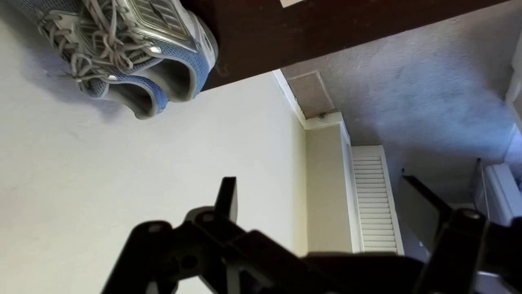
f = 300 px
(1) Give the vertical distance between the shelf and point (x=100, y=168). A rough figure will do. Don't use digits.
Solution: One hundred sixty-two millimetres
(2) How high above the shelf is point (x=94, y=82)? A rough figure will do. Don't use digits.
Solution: One hundred ten millimetres
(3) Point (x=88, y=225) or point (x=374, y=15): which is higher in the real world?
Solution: Point (x=88, y=225)
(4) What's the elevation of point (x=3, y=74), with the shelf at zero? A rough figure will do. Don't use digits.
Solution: One hundred eight millimetres
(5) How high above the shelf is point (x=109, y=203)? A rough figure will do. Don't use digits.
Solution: Two hundred ten millimetres
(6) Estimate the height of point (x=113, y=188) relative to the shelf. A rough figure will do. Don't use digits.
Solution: One hundred eighty-five millimetres
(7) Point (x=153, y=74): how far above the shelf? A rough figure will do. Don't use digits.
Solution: Eighty millimetres
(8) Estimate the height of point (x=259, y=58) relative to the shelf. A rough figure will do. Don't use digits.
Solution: Zero millimetres
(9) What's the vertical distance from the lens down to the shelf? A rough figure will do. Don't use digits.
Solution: Three hundred seventy-seven millimetres
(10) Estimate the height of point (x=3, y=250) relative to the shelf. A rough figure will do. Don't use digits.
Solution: Three hundred thirteen millimetres
